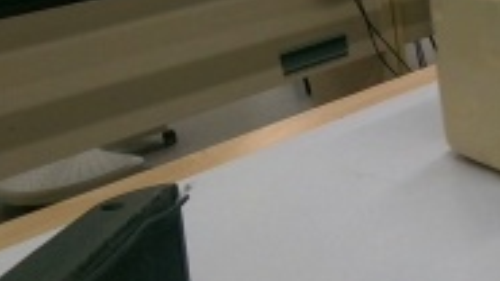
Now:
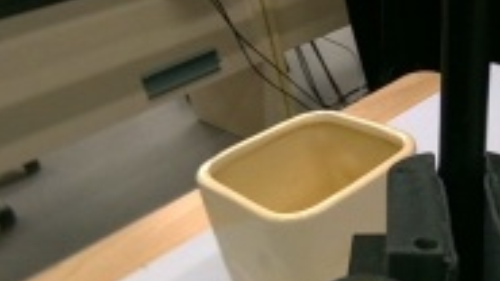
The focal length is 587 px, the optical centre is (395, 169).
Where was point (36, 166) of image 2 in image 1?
[173, 137]
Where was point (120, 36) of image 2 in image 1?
[266, 14]
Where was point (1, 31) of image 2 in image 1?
[172, 1]
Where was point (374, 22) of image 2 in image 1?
hidden
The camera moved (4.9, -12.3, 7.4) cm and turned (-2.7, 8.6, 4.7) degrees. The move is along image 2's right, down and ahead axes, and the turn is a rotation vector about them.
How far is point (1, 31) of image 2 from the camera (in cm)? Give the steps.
Match in image 1: (172, 1)
Lens distortion: too large to triangulate
Depth ≈ 117.9 cm
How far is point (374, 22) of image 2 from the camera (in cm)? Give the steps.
Match in image 1: hidden, so can't triangulate
Depth ≈ 144.3 cm
